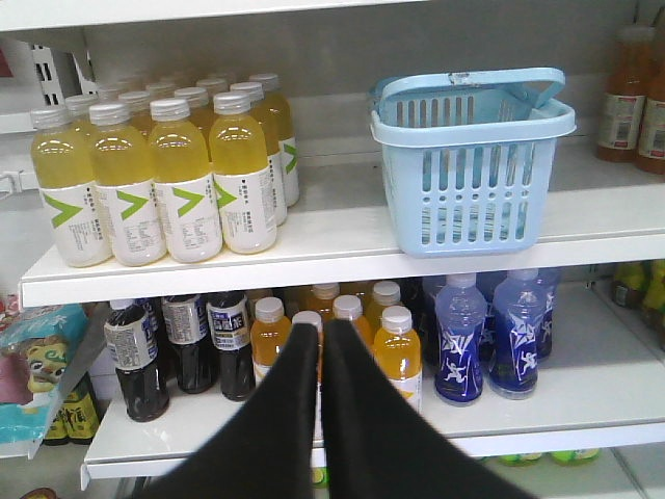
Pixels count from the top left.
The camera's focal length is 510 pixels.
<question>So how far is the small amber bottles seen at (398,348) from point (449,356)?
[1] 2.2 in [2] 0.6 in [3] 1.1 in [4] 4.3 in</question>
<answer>[4]</answer>
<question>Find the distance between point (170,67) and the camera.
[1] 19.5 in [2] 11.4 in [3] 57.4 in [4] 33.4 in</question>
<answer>[4]</answer>
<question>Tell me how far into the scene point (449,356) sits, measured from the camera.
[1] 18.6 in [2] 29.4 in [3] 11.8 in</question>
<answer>[2]</answer>
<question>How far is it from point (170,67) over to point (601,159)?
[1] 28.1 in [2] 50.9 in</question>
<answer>[1]</answer>
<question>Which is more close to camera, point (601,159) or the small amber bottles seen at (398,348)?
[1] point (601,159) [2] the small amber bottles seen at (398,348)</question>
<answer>[2]</answer>
